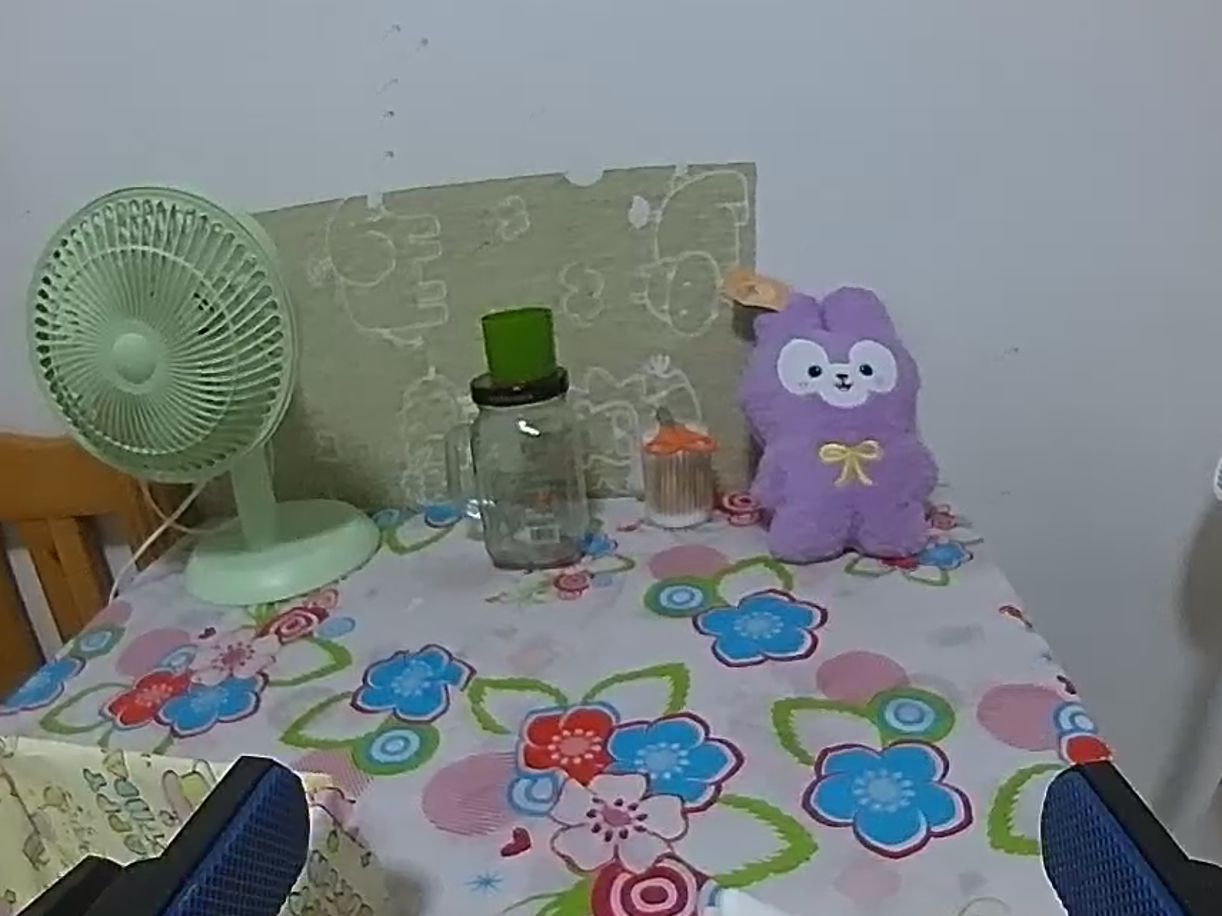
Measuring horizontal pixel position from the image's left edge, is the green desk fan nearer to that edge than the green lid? Yes.
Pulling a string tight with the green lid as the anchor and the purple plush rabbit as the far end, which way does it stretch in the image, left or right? Right.
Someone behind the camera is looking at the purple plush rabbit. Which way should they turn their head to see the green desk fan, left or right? Left.
